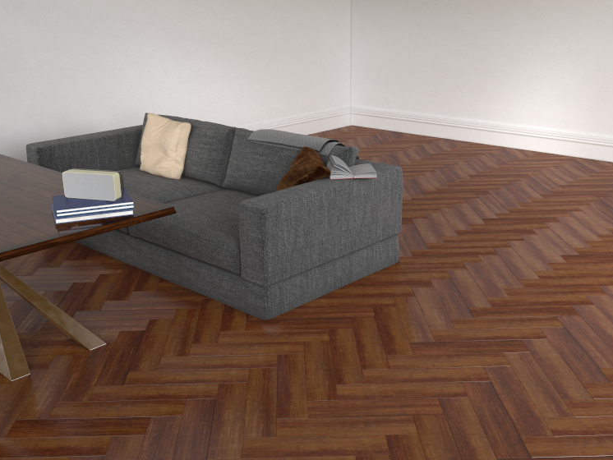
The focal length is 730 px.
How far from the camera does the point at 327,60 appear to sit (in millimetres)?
9128

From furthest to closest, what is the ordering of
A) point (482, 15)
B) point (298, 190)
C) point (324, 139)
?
point (482, 15), point (324, 139), point (298, 190)

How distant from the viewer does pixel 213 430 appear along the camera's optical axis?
2.99m

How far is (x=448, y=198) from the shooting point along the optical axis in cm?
626

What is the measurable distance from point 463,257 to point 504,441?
210 centimetres

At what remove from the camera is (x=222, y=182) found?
5.31 meters

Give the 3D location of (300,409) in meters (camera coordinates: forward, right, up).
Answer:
(3.14, -0.03, -0.77)

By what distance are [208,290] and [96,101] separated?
3.36 metres

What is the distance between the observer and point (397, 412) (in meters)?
3.11

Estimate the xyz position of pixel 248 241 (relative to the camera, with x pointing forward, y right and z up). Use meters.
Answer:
(3.92, -0.31, -0.06)

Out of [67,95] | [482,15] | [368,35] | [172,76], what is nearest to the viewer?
[67,95]

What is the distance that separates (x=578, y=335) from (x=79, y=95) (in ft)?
16.2

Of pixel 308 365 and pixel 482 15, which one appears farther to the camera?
pixel 482 15

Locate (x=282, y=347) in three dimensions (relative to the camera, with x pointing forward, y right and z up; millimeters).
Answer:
(3680, -123, -596)

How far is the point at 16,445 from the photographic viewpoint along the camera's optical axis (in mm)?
2901

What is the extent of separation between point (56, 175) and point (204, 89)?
3918mm

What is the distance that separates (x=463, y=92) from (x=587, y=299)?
184 inches

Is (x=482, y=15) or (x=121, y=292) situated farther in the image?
(x=482, y=15)

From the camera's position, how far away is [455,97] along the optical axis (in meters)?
8.53

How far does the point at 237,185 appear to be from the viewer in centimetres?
516

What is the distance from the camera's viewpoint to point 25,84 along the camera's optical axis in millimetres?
6339

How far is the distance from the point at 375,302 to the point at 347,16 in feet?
19.4

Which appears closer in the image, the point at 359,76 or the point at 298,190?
the point at 298,190
